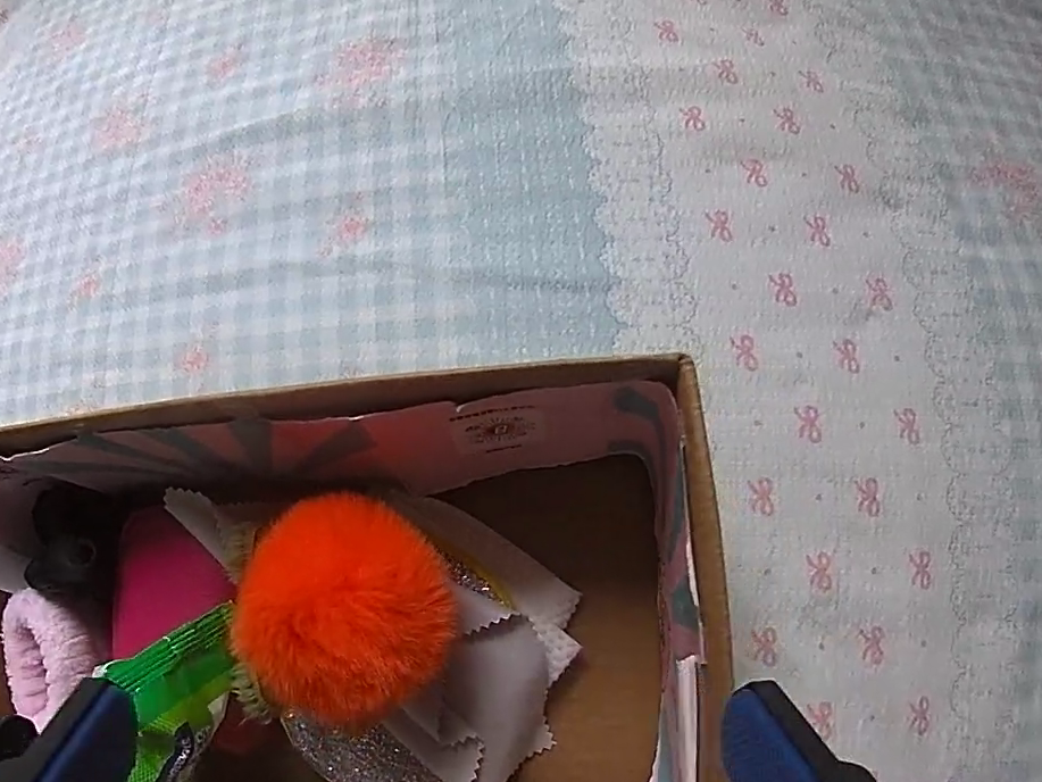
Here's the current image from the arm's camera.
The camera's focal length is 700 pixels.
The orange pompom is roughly 7.0cm across.
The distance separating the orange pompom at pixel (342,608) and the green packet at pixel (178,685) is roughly 6.9cm.
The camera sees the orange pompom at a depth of 20.3cm.
